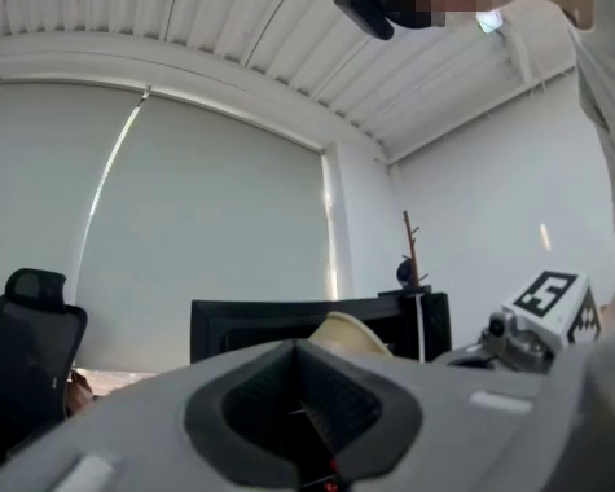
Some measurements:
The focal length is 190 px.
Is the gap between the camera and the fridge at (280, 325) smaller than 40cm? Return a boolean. true
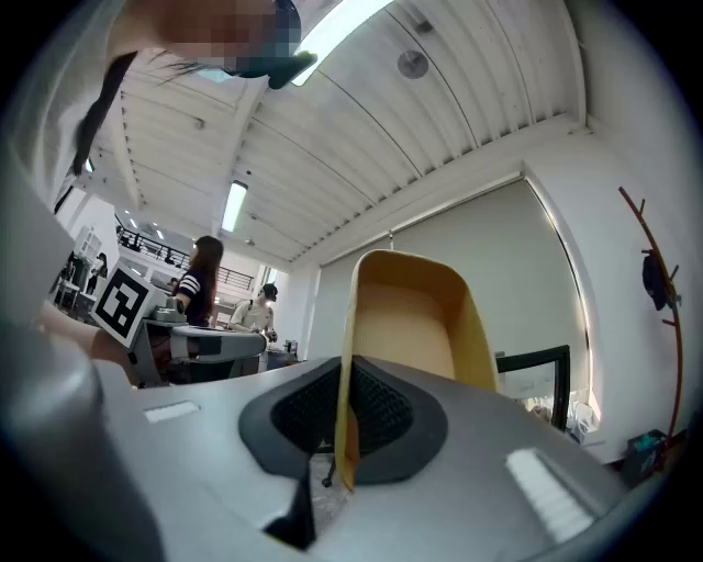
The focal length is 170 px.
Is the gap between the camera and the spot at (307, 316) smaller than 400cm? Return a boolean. true
